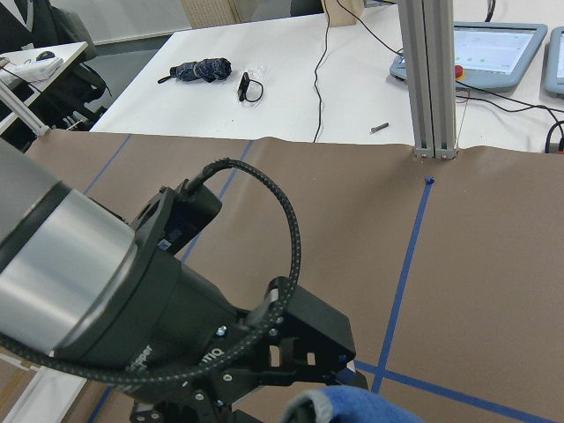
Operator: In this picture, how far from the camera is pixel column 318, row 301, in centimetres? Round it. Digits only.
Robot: 27
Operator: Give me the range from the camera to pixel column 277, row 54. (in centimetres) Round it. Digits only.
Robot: 133
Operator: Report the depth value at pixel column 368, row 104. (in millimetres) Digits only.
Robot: 1024
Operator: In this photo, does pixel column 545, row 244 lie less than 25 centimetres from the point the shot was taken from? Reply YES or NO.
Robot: NO.
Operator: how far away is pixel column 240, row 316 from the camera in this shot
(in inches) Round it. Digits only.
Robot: 10
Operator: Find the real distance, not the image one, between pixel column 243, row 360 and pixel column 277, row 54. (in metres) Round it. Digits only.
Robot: 1.24
